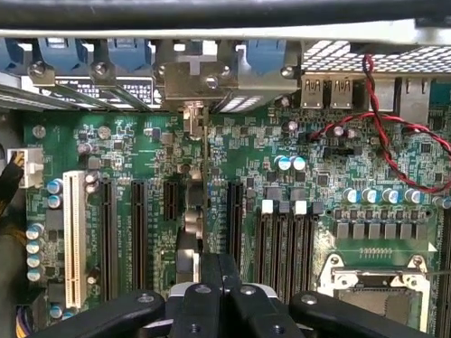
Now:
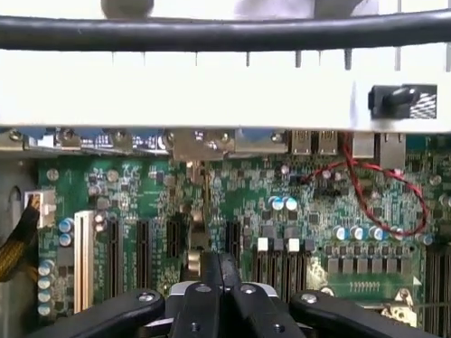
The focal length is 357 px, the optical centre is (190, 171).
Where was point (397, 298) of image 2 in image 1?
[410, 265]
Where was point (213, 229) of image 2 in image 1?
[214, 190]
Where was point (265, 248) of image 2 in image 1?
[269, 211]
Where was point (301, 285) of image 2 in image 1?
[308, 250]
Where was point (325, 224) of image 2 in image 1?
[336, 186]
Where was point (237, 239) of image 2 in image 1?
[239, 201]
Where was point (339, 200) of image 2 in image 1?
[351, 160]
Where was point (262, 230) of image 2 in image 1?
[267, 192]
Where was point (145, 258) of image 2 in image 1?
[141, 222]
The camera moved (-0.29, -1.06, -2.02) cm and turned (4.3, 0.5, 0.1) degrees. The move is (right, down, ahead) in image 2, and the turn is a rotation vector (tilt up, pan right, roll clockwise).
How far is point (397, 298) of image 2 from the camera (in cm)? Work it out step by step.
In image 1: (410, 265)
Lens distortion: small
With the camera's turn undone = (410, 265) rotated by (-4.3, -0.5, -0.1) degrees = (411, 293)
Parallax in x = 411 - 397 = 14 px
Pixels from centre = 411 - 190 = 221 px
Depth = (focal length * move right - pixels from centre * move ahead) / parallax = (357 * (-0.29) - 221 * (-2.02)) / 14 = (-103.53 - (-446.42)) / 14 = 342.89 / 14 = 24.5 cm
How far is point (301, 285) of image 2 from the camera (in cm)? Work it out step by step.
In image 1: (308, 250)
Lens distortion: small
With the camera's turn undone = (308, 250) rotated by (-4.3, -0.5, -0.1) degrees = (307, 278)
Parallax in y = 278 - 285 = -7 px, too small to triangulate
Depth ≈ 24.8 cm
